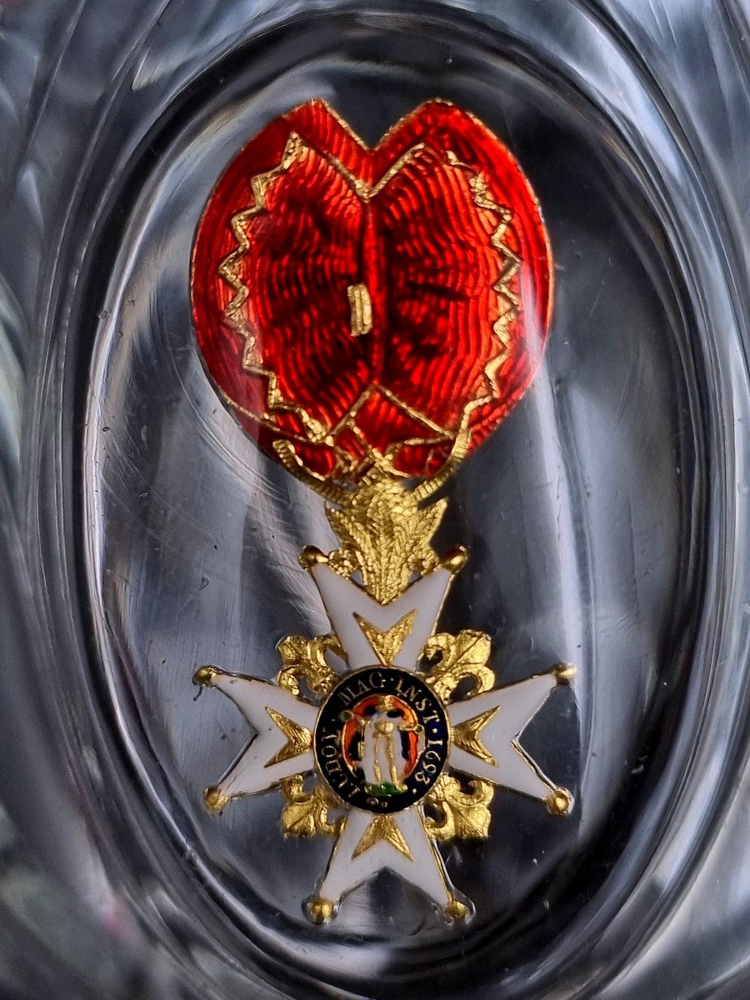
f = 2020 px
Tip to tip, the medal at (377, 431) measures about 3.9 cm.
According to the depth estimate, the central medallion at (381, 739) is 10.3 cm from the camera.
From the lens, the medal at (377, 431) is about 10.4 cm away.
